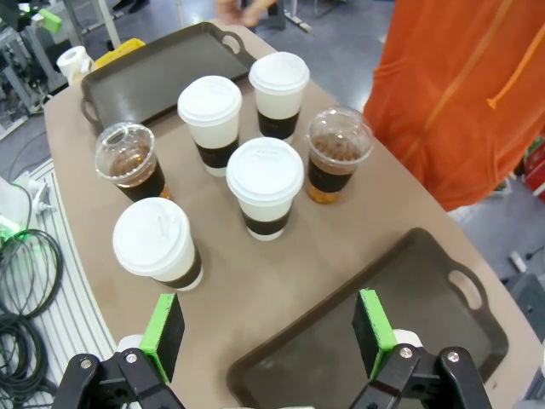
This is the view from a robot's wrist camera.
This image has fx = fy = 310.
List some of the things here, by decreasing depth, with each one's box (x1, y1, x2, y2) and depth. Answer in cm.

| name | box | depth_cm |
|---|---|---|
| yellow object | [95, 38, 146, 69] | 184.3 |
| white paper roll | [57, 46, 93, 85] | 129.7 |
| dark brown tray | [81, 22, 255, 134] | 64.5 |
| white paper cup | [249, 52, 310, 143] | 42.0 |
| dark brown tray | [227, 228, 508, 409] | 40.4 |
| clear plastic cup | [306, 107, 373, 204] | 36.6 |
| clear plastic cup | [95, 123, 171, 201] | 36.0 |
| white paper cup | [227, 137, 304, 241] | 34.6 |
| white paper cup | [112, 198, 203, 291] | 30.8 |
| white paper cup | [177, 76, 242, 177] | 29.8 |

